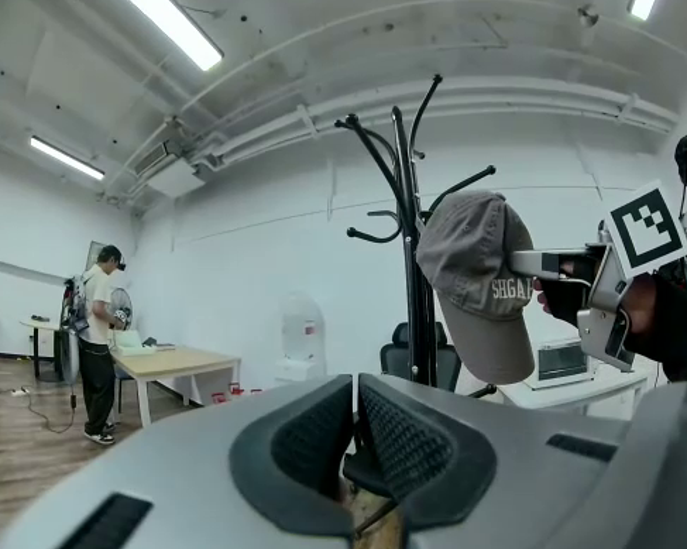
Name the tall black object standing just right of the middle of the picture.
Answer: It is a coat rack with curved hooks.
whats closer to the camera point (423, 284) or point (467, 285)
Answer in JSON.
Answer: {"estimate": "point (467, 285)"}
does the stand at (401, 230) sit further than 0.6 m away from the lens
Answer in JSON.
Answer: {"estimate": false}
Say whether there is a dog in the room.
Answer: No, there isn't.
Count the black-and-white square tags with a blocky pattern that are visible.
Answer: One tag.
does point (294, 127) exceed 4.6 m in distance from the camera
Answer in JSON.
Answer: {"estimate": false}
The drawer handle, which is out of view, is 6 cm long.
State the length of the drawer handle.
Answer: The drawer handle is 6 cm long.
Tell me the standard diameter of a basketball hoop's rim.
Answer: A standard basketball rim is 18 inches (about 46 cm) in diameter.
